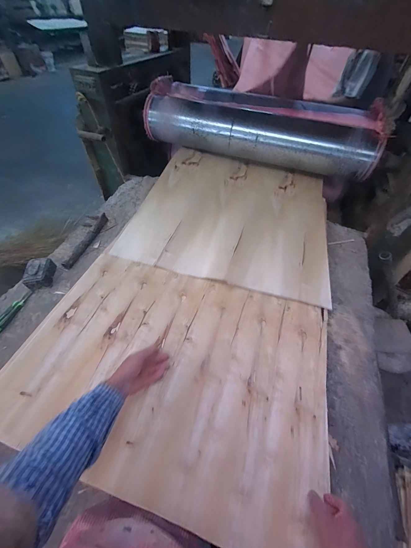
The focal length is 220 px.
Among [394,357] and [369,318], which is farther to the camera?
[394,357]

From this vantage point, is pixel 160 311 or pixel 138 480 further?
pixel 160 311

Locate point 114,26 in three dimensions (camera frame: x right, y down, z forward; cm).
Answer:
(-39.9, -108.3, 97.3)

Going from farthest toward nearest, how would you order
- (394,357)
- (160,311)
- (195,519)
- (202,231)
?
(394,357), (202,231), (160,311), (195,519)

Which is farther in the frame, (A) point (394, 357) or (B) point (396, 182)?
(A) point (394, 357)

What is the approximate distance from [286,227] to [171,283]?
1.809ft

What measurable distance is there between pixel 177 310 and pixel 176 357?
15.3 centimetres

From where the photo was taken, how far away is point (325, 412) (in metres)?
0.564

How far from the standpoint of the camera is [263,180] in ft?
3.806

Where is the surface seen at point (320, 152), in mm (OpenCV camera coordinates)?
(511, -542, 989)

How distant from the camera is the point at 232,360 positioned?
0.627 metres

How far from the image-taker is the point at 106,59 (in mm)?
1024

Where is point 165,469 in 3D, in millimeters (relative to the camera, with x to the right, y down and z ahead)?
(-88, 429, 488)

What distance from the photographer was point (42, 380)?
58.5 cm

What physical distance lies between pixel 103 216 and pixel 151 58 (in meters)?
1.095

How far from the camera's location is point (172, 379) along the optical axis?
59.7cm

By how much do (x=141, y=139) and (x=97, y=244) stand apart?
28.39 inches

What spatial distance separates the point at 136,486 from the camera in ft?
1.531

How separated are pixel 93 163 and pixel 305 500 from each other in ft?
5.243

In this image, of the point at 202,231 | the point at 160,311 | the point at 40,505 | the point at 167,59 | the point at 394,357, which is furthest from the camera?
the point at 167,59

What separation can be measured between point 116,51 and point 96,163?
50.9 centimetres

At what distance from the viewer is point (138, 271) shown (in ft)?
2.685

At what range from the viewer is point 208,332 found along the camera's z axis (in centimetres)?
68.2
